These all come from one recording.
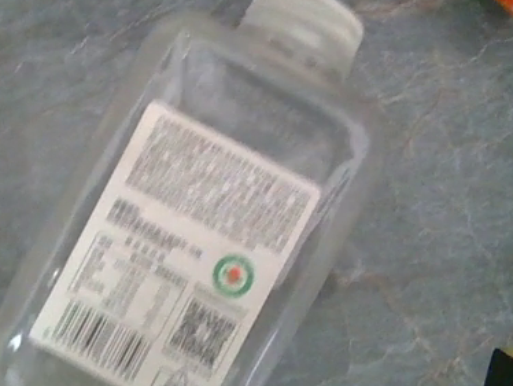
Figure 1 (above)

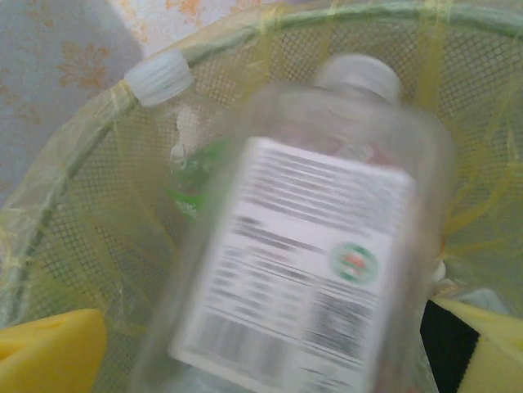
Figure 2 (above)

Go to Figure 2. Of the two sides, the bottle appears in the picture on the right.
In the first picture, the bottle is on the left.
